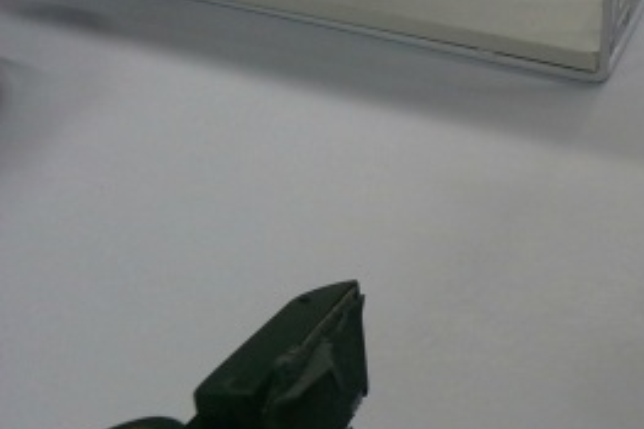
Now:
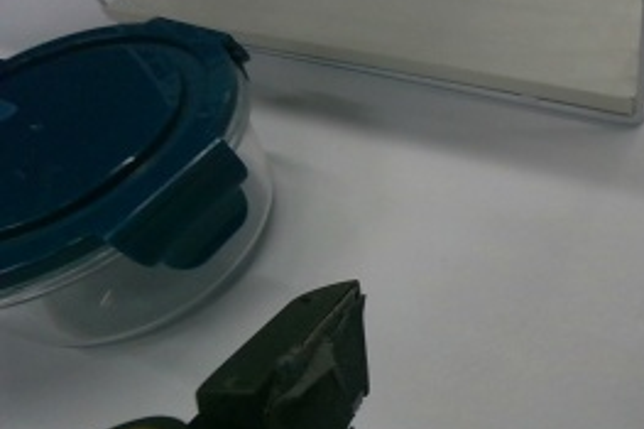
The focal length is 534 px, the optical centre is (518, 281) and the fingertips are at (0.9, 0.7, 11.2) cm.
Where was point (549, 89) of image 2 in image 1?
[507, 42]
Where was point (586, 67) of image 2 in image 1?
[547, 19]
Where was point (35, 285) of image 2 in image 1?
out of view
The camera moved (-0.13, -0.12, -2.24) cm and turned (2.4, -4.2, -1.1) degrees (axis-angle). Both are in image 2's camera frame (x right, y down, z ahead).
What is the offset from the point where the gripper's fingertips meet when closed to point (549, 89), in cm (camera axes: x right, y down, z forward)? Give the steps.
In image 1: (507, 42)
Lens distortion: small
Without the rotation = (507, 42) rotated by (-2.4, 4.2, 1.1) degrees = (550, 68)
Shift in y = 68 - 89 = -21 px
Pixels from centre = 68 - 281 = -213 px
Depth = (focal length * move down - pixels from centre * move ahead) / shift = (534 * (-0.12) - (-213) * (-2.24)) / (-21) = (-64.08 - 477.12) / (-21) = -541.2 / (-21) = 25.8 cm
Right of the camera = (x - centre x) * depth / focal length = (549 - 518) * 25.8 / 534 = 1.5 cm
Down from the camera = (y - centre y) * depth / focal length = (89 - 281) * 25.8 / 534 = -9.3 cm
Offset = (right, down, depth) - fingertips = (1.5, -9.3, 25.8) - (0.9, 0.7, 11.2) = (0.6, -10.0, 14.6) cm
Is that point where the fingertips would close? no
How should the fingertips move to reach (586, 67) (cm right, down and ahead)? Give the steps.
In image 1: (547, 19)
Lens distortion: small
Without the rotation = (547, 19) rotated by (-2.4, 4.2, 1.1) degrees = (590, 45)
Shift in y = 45 - 67 = -22 px
Pixels from centre = 45 - 281 = -236 px
Depth = (focal length * move down - pixels from centre * move ahead) / shift = (534 * (-0.12) - (-236) * (-2.24)) / (-22) = (-64.08 - 528.64) / (-22) = -592.72 / (-22) = 26.9 cm
Right of the camera = (x - centre x) * depth / focal length = (586 - 518) * 26.9 / 534 = 3.4 cm
Down from the camera = (y - centre y) * depth / focal length = (67 - 281) * 26.9 / 534 = -10.8 cm
Offset = (right, down, depth) - fingertips = (3.4, -10.8, 26.9) - (0.9, 0.7, 11.2) = (2.5, -11.5, 15.7) cm
Is that point where the fingertips would close? no
